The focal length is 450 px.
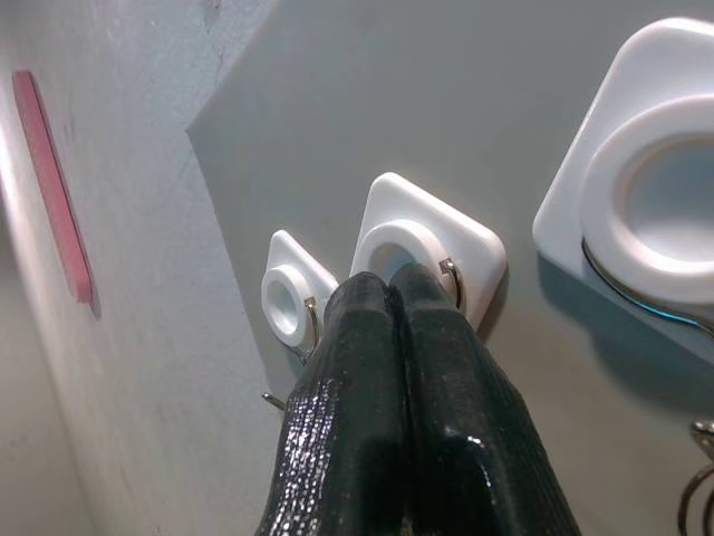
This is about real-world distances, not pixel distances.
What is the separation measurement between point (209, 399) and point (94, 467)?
73.5cm

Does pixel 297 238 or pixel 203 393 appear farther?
pixel 203 393

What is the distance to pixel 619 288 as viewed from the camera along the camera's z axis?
0.07m

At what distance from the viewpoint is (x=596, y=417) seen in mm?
88

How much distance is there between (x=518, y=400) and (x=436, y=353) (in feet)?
0.04

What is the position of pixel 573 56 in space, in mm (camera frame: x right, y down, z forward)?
(37, -36, 77)

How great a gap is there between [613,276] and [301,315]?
10.3 cm

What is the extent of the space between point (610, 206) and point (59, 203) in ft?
1.85

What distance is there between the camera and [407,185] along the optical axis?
11.1 centimetres

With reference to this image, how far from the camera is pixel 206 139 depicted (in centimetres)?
19.7

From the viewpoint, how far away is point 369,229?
0.399ft

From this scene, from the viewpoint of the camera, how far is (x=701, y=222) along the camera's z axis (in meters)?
0.06

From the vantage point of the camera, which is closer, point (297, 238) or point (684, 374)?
point (684, 374)

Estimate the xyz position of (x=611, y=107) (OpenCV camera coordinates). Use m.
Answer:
(0.039, -0.024, 0.069)

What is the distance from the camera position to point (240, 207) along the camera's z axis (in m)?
0.19

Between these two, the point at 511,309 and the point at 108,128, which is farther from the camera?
the point at 108,128

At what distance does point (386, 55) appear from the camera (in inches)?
4.24

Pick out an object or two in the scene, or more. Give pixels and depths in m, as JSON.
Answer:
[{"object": "hook", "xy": [450, 268], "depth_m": 0.102}]
